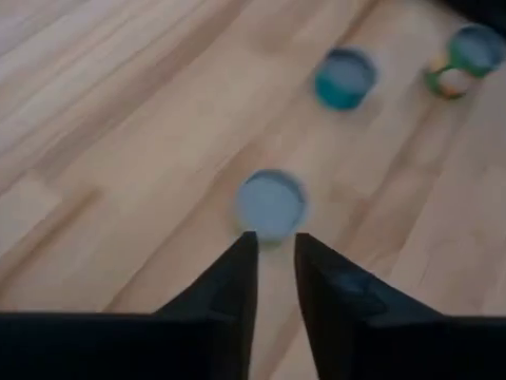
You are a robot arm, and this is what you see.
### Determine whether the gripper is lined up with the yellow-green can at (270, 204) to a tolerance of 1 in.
No.

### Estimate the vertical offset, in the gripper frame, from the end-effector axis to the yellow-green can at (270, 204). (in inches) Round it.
Down: 2 in.

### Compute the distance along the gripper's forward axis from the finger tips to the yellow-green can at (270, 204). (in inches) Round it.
Around 7 in.

